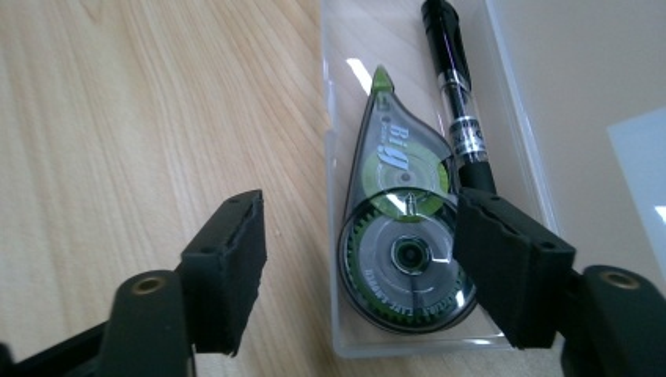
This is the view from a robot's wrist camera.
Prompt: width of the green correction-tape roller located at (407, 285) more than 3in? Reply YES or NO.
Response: NO

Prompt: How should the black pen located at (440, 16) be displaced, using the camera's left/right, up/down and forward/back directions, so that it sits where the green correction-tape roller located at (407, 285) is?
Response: 1.0in left, then 4.4in down, then 1.7in back

